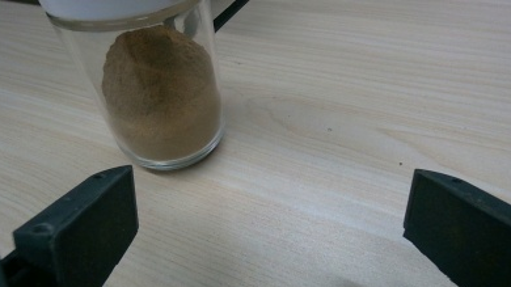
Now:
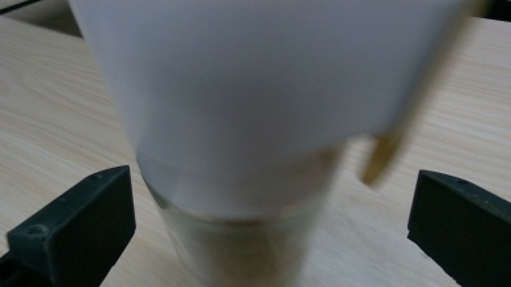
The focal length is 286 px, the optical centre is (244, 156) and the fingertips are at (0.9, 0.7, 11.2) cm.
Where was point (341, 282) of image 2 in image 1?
[258, 152]
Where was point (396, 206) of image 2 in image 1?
[312, 100]
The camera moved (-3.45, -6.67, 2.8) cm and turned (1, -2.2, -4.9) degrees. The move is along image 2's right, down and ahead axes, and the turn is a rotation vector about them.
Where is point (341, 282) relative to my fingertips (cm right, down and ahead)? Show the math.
Same point in image 1: (258, 152)
Lens distortion: small
Corrected for the turn = (258, 152) rotated by (-1, 2.2, 4.9) degrees = (269, 159)
Shift in y = 159 - 282 = -123 px
Pixels from centre = 159 - 156 = 3 px
Depth = (focal length * move down - pixels from centre * move ahead) / shift = (286 * (-6.67) - 3 * 2.8) / (-123) = (-1907.62 - 8.4) / (-123) = -1916.02 / (-123) = 15.6 cm
Right of the camera = (x - centre x) * depth / focal length = (341 - 244) * 15.6 / 286 = 5.3 cm
Down from the camera = (y - centre y) * depth / focal length = (282 - 156) * 15.6 / 286 = 6.9 cm
From the fingertips = (right, down, depth) - fingertips = (5.3, 6.9, 15.6) - (0.9, 0.7, 11.2) = (4.4, 6.2, 4.4) cm
Is that point where the fingertips would close? no
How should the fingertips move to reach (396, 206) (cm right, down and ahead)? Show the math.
Same point in image 1: (312, 100)
Lens distortion: small
Corrected for the turn = (312, 100) rotated by (-1, 2.2, 4.9) degrees = (328, 111)
Shift in y = 111 - 206 = -95 px
Pixels from centre = 111 - 156 = -45 px
Depth = (focal length * move down - pixels from centre * move ahead) / shift = (286 * (-6.67) - (-45) * 2.8) / (-95) = (-1907.62 - (-126)) / (-95) = -1781.62 / (-95) = 18.8 cm
Right of the camera = (x - centre x) * depth / focal length = (396 - 244) * 18.8 / 286 = 10.0 cm
Down from the camera = (y - centre y) * depth / focal length = (206 - 156) * 18.8 / 286 = 3.3 cm
From the fingertips = (right, down, depth) - fingertips = (10.0, 3.3, 18.8) - (0.9, 0.7, 11.2) = (9.1, 2.6, 7.6) cm
Is that point where the fingertips would close? no
